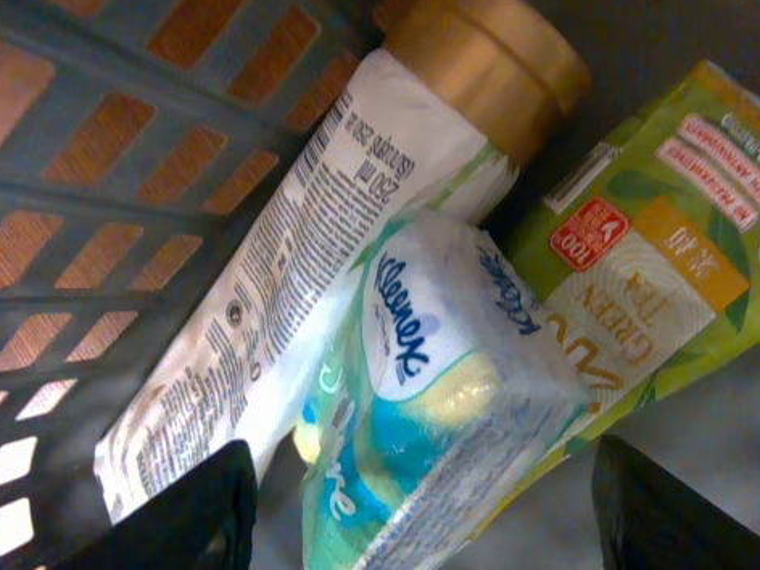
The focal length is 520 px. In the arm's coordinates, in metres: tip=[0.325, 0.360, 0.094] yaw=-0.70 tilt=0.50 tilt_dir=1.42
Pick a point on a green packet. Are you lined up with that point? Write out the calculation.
Green packet: pixel (704, 232)
Spot straight below the gripper: (423, 466)
Offset right in the image ≈ 0.049 m
Offset up in the image ≈ 0.044 m
Image right, in the arm's axes = (cos(yaw), sin(yaw)) = (cos(-0.70), sin(-0.70)) = (0.765, -0.644)
Image up, in the arm's axes = (-sin(yaw), cos(yaw)) = (0.644, 0.765)
Move = offset right * image right + offset up * image up = 0.049 * (0.765, -0.644) + 0.044 * (0.644, 0.765) = (0.066, 0.002) m
Target = tip + move = (0.325, 0.360) + (0.066, 0.002) = (0.391, 0.362) m
Length of the move = sqrt(0.066^2 + 0.002^2) = 0.066 m
Lined up (within 0.02 m)? 0.066 >= 0.02, so no
